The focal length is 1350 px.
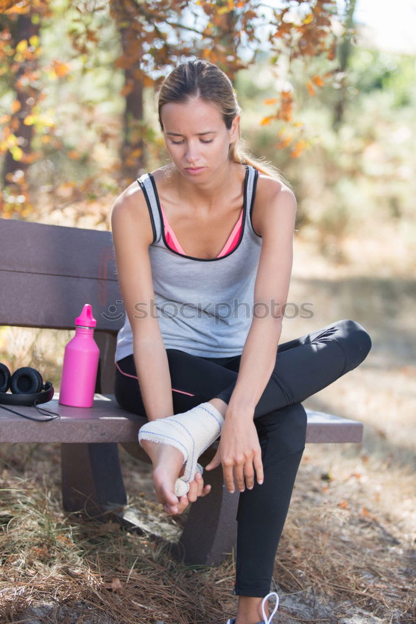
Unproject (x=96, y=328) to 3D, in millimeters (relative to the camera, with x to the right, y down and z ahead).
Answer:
(-429, 64, 5180)

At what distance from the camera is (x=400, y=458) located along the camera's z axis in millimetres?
7375

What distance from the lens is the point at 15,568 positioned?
405cm

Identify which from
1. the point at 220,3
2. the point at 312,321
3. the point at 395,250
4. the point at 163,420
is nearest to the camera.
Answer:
the point at 163,420

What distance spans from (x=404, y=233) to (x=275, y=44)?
57.1ft

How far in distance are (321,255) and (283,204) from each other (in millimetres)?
20007

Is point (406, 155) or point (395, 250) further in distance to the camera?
point (406, 155)

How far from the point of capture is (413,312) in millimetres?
17062

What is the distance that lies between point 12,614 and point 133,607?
1.46 ft

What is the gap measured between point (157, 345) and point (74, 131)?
24213mm

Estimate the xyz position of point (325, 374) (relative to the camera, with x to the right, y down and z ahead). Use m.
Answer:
(0.34, 0.18, 3.96)

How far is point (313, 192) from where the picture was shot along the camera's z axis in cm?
2592

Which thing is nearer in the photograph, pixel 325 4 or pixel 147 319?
pixel 147 319

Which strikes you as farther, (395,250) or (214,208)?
(395,250)

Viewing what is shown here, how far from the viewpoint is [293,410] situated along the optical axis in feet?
12.6

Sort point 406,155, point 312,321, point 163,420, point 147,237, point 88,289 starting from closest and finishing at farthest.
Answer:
point 163,420
point 147,237
point 88,289
point 312,321
point 406,155

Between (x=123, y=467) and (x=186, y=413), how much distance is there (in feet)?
9.72

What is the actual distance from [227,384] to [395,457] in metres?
3.60

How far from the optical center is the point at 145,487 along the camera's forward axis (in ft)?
20.0

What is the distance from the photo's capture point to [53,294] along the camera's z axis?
497 centimetres

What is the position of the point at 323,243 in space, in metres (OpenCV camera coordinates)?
(2.12, -1.26, 24.75)

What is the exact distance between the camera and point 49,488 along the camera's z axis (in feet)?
18.5

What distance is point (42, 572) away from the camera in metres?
4.10
